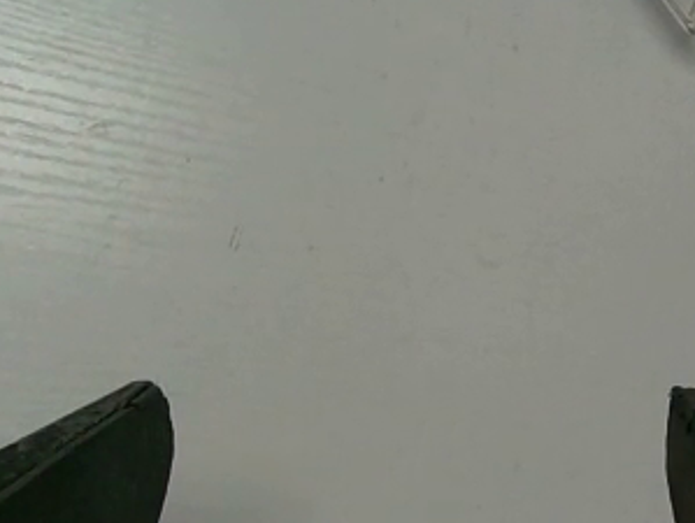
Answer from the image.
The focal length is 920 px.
Prompt: Could you estimate how far the surface at (535, 307) is from the camera?
Response: 0.349 metres

Prompt: If I'm looking through this camera, how far away is the surface at (47, 500)?
Response: 0.109 metres

Prompt: Seen from the camera, which is farther off, the surface at (524, 498) or the surface at (19, 19)?
Response: The surface at (524, 498)

Prompt: Not the pixel distance, the real one: how far is the surface at (19, 19) from the surface at (459, 321)?
Response: 0.170 metres

Prompt: Which of the two, the surface at (459, 321) or the surface at (38, 219), is further from the camera?
Response: The surface at (459, 321)

Prompt: From the camera, how far is the surface at (396, 77)?
Response: 0.313 metres

